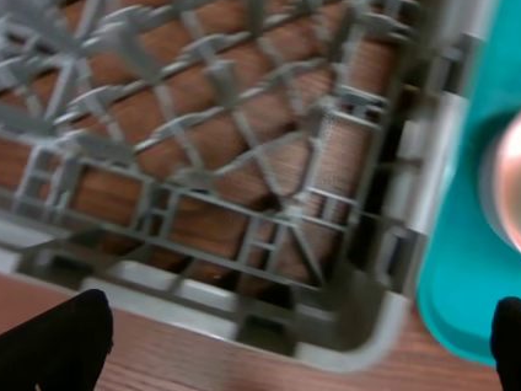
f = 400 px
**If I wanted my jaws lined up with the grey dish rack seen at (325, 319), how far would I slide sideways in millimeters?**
right by 12

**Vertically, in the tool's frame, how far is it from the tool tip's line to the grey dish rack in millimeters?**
down by 92

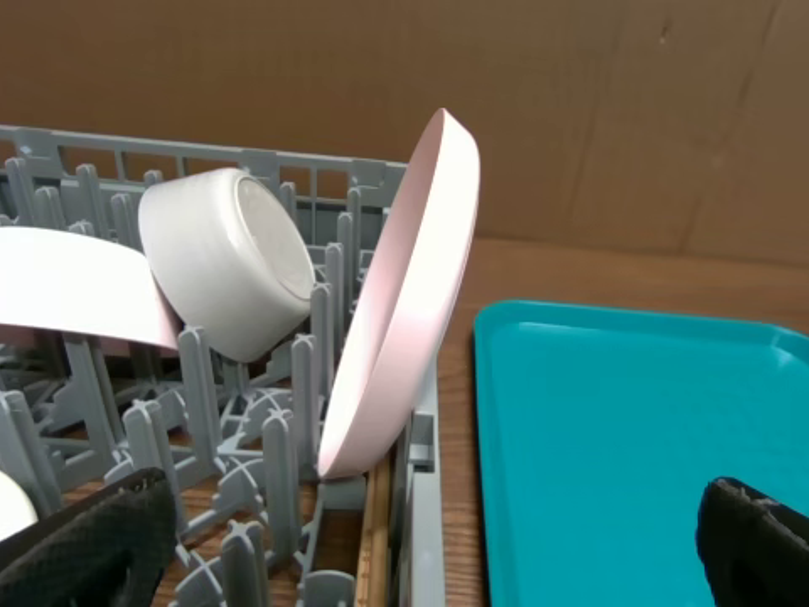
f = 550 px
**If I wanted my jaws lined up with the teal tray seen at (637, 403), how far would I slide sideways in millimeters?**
right by 140

